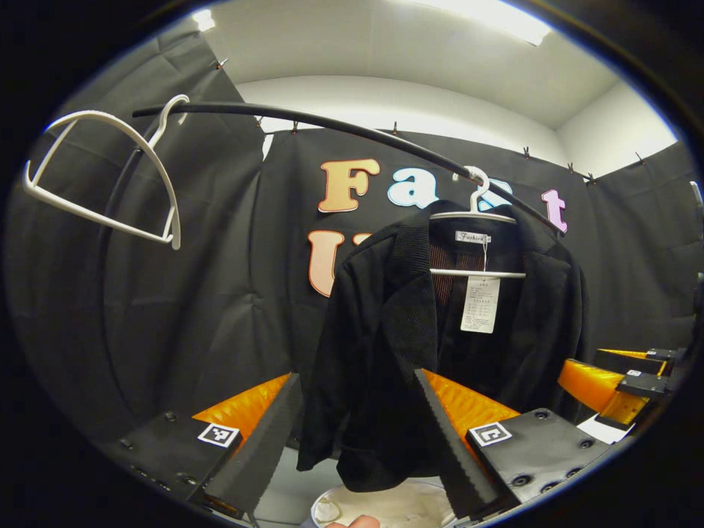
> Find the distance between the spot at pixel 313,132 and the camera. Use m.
About 1.073 m from the camera.
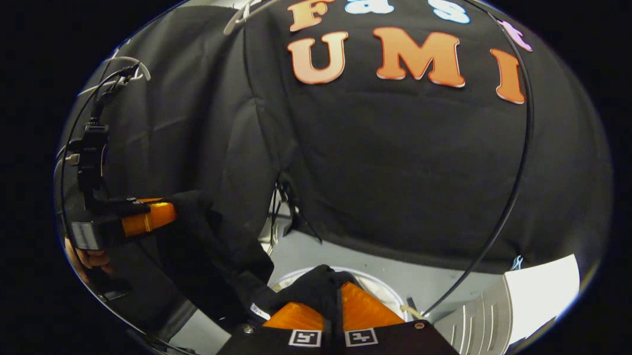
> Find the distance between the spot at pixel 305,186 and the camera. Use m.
About 1.062 m from the camera.
